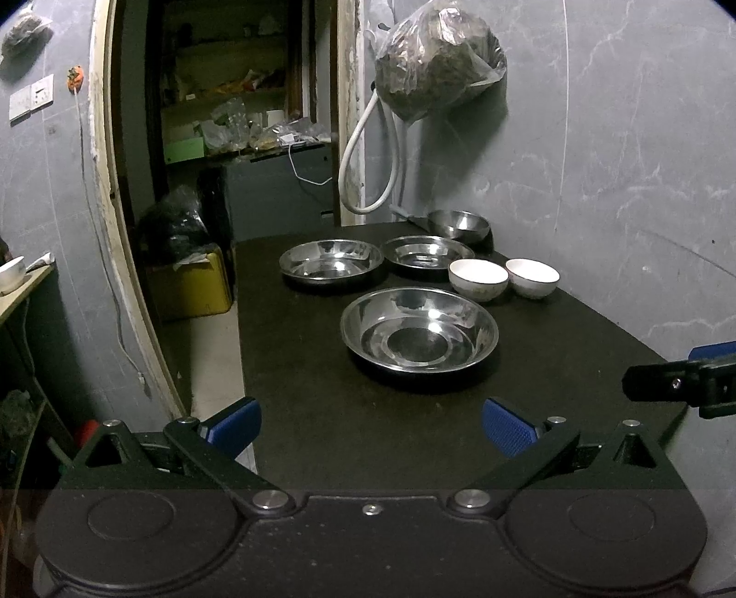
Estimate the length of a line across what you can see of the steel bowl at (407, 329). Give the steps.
Real span ≈ 16.3 cm
Edges: (340, 328), (498, 332)
Apparent span = √((498 − 340)² + (332 − 328)²) = 158 px
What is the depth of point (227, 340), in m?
1.665
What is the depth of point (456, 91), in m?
0.531
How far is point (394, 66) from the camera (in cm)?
53.7
